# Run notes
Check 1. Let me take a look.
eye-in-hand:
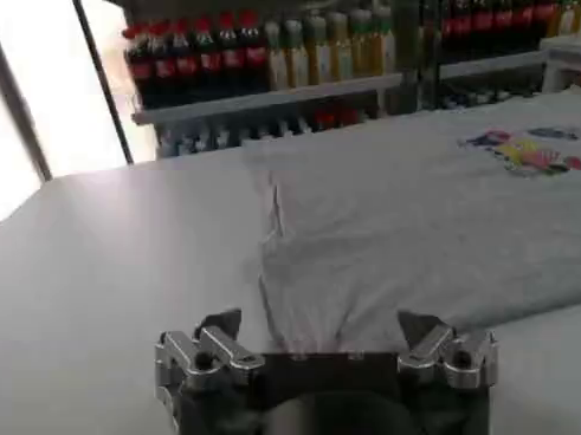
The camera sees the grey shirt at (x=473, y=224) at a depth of 315 mm.
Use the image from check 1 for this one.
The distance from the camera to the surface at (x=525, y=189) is 357 mm.
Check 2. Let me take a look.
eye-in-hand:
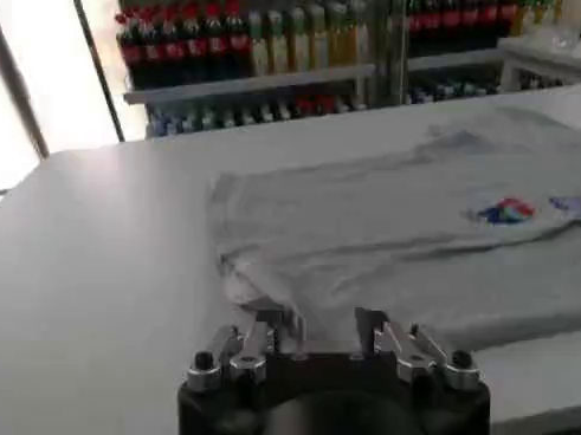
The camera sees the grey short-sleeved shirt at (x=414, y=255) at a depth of 351 mm.
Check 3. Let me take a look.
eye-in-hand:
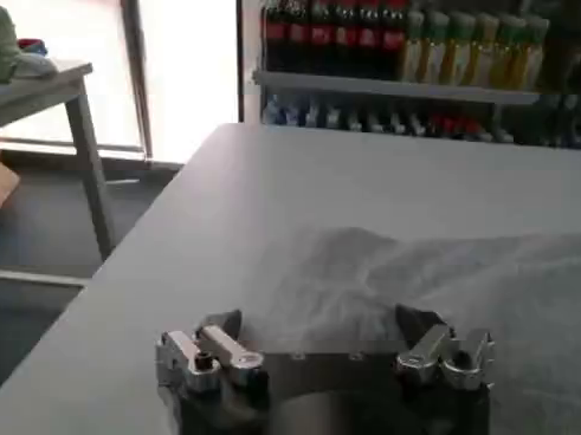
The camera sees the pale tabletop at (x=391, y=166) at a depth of 454 mm.
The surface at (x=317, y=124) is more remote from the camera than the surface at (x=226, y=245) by 1032 mm.
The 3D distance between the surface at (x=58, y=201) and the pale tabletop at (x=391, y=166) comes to 1967 mm.
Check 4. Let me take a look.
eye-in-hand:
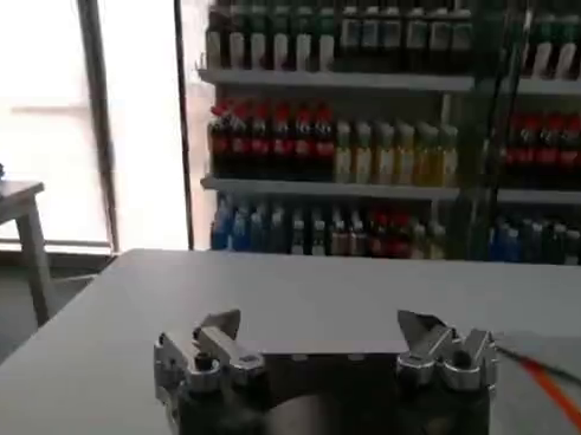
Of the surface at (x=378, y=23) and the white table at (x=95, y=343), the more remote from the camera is the surface at (x=378, y=23).
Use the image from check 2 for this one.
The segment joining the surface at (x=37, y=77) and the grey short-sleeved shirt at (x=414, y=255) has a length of 2178 mm.
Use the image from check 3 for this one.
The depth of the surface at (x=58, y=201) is 1954 mm.
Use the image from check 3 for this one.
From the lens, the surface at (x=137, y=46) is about 1852 mm away.
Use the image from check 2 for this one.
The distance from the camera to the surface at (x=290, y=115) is 1505 mm.
